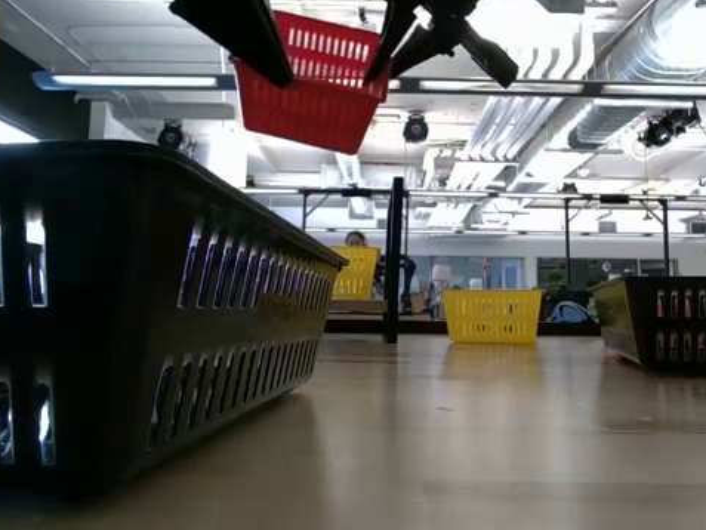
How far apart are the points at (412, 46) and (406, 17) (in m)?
0.03
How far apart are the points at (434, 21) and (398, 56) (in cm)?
4.0
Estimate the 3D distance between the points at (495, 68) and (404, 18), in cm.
8.5
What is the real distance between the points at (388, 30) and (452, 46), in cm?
5.7
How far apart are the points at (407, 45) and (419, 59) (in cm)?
2.0
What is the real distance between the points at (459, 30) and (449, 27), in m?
0.01
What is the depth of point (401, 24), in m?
0.38
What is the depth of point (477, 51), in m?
0.42
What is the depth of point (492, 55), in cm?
39.6
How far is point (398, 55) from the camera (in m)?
0.41
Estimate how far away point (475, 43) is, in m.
0.40
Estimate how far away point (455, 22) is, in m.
0.39
